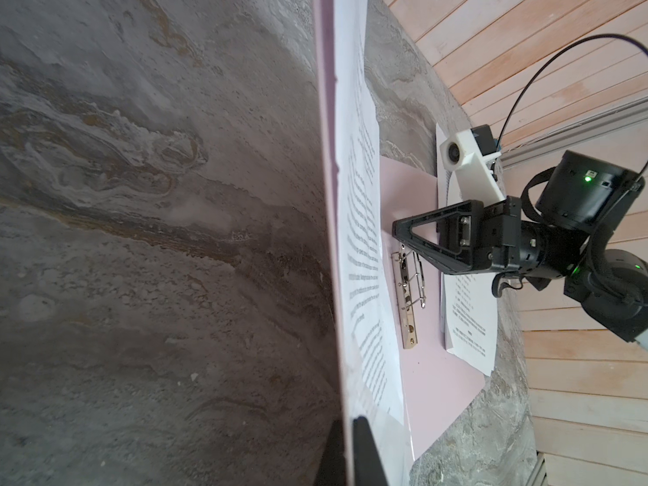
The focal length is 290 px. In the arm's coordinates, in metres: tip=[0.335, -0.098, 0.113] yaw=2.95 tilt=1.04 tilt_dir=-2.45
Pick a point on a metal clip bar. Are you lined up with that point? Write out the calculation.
Metal clip bar: pixel (407, 310)
Spot straight below the gripper: (209, 403)
Error right in the picture ≈ 0.206 m
Error up in the picture ≈ 0.065 m
Picture right, in the arm's axes = (cos(yaw), sin(yaw)) = (cos(2.95), sin(2.95)) = (-0.982, 0.190)
Picture up, in the arm's axes = (-sin(yaw), cos(yaw)) = (-0.190, -0.982)
Move = error right · picture right + error up · picture up = 0.206 · (-0.982, 0.190) + 0.065 · (-0.190, -0.982) = (-0.215, -0.025) m
Goal = tip + move = (0.335, -0.098) + (-0.215, -0.025) = (0.120, -0.123) m
Length of the move = √((-0.215)² + (-0.025)²) = 0.216 m
Lined up (within 0.02 m)? 0.216 ≥ 0.02, so no
